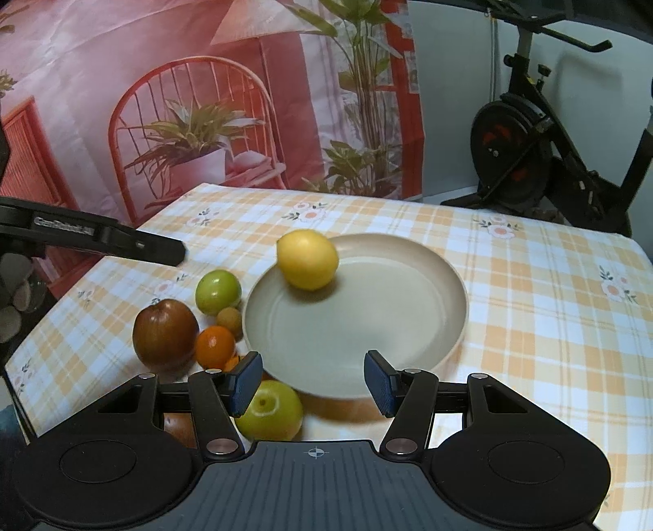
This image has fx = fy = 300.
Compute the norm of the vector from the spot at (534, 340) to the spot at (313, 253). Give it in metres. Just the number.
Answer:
0.219
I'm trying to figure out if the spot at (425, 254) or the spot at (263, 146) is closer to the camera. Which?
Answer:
spot at (425, 254)
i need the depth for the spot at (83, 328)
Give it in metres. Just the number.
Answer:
0.335
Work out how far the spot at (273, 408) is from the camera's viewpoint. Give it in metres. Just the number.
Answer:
0.177
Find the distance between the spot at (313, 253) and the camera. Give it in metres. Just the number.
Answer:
0.278
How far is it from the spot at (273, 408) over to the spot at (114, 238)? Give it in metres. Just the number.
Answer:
0.137
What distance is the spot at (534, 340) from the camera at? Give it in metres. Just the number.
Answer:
0.211
